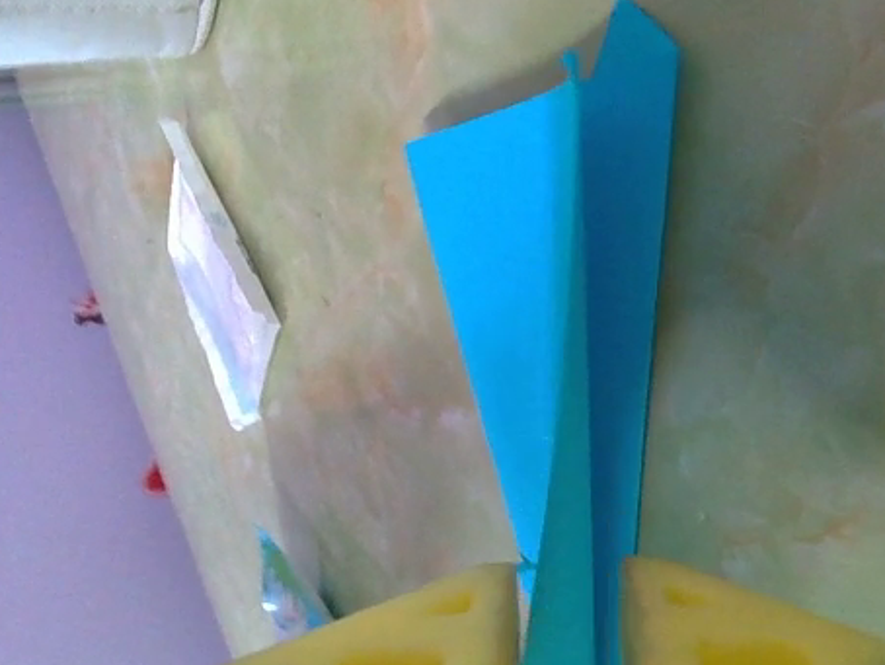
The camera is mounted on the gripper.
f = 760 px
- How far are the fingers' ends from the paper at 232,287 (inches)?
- 9.2 inches from the fingertips.
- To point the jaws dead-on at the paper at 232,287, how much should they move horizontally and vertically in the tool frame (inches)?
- Go 4.9 inches left and 1.8 inches down.
